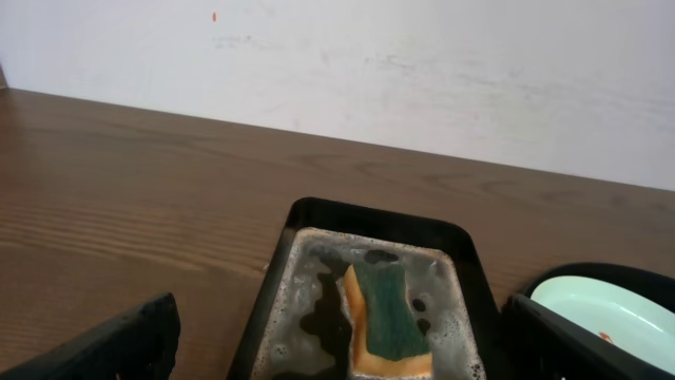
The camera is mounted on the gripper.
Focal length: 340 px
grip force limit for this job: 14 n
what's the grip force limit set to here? the grip force limit is 14 n.
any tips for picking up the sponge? grip it gently by its sides and lift slowly, since it's probably wet and could drip.
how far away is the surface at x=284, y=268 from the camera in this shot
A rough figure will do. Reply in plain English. Approximately 319 millimeters.
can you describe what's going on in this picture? a black tray with soapy-looking liquid sits on a brown wooden surface, with a two-tone sponge inside it. part of a pale dish in something black shows at the right edge, and a white wall runs along the back. dark gripper fingers poke in from the lower left and right.
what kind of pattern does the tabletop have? brown wood grain
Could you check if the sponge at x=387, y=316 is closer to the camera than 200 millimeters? No.
